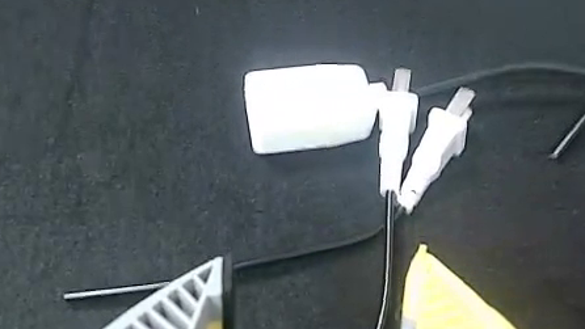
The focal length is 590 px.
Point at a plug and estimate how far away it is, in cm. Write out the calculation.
Position in the image: (445, 138)
Endpoints: (419, 201), (462, 88)
Span in the image = √((462 - 419)² + (201 - 88)²) = 121 px
Actual span ≈ 4.7 cm
Depth = focal length × actual span / span in the image = 590 × 4.7 / 121 = 22.9 cm
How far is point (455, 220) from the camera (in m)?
0.22
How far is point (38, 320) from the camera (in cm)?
20.5
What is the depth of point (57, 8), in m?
0.29
